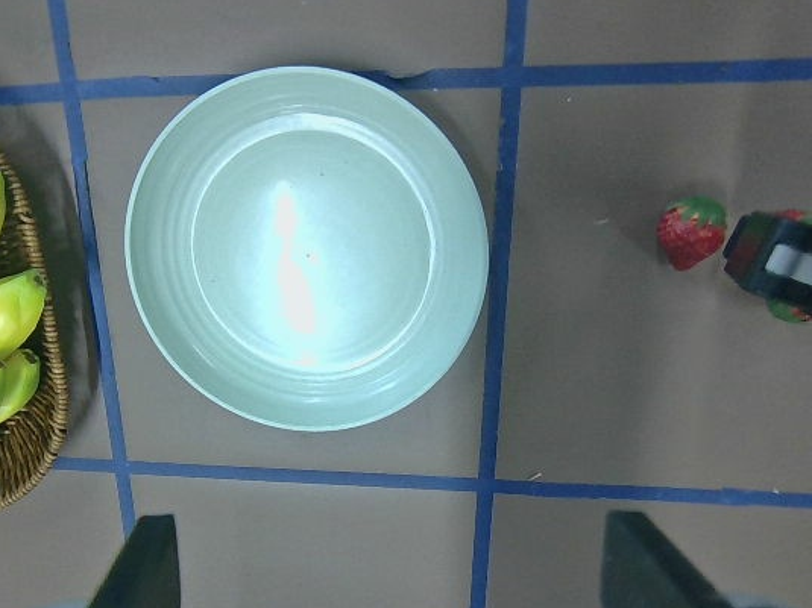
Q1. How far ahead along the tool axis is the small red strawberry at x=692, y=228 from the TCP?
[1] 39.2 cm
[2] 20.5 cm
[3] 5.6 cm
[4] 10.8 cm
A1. 2

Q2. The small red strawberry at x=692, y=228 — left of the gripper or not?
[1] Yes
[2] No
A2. 2

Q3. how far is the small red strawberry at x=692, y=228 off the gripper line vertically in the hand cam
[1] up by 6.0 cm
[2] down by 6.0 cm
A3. 1

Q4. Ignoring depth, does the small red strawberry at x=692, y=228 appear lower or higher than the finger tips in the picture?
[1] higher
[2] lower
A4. 1

